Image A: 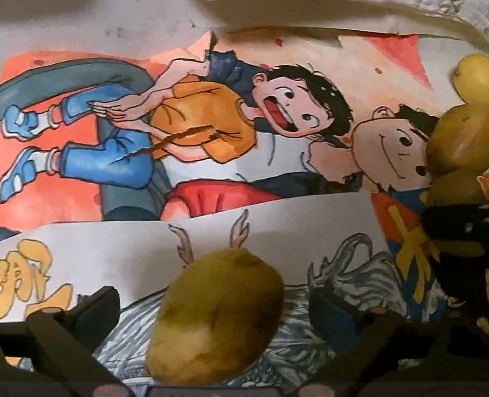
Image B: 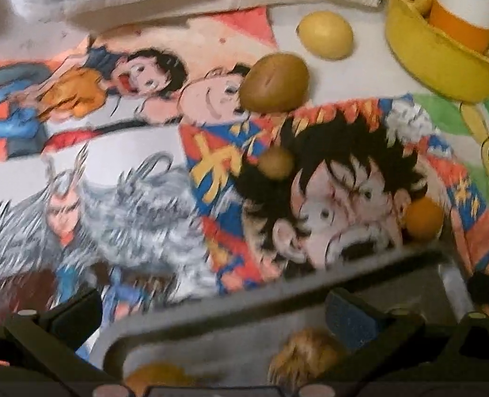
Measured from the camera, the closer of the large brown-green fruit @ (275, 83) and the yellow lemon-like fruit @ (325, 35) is the large brown-green fruit.
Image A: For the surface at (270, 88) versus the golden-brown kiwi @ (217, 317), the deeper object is the surface at (270, 88).
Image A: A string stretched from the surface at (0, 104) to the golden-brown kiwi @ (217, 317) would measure 210 mm.
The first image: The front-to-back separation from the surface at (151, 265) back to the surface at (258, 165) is 45 mm.
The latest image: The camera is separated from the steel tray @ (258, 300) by 235 mm.
